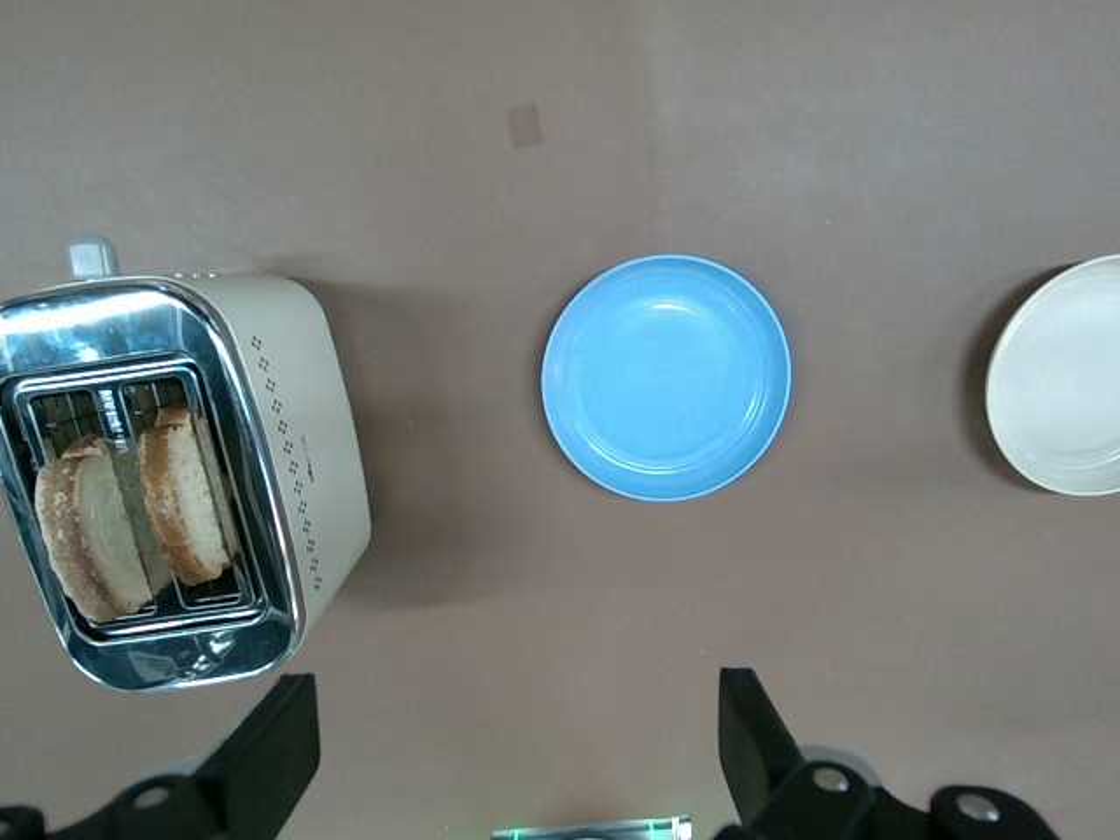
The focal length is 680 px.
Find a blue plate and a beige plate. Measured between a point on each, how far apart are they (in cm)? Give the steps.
Blue plate: pixel (665, 375), depth ~ 55.3 cm
Beige plate: pixel (1057, 375), depth ~ 55.0 cm
Gap in the image plane ~ 32.2 cm
Depth gap = 55.3 - 55.0 = 0.3 cm
Total distance = sqrt(gap in the image plane**2 + depth gap**2) = sqrt(32.2**2 + 0.3**2) = 32.2 cm
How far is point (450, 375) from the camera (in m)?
0.557
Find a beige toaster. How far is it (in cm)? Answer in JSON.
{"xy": [298, 457], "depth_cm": 43.4}
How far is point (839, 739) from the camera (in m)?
0.645
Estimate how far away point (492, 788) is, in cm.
65.2
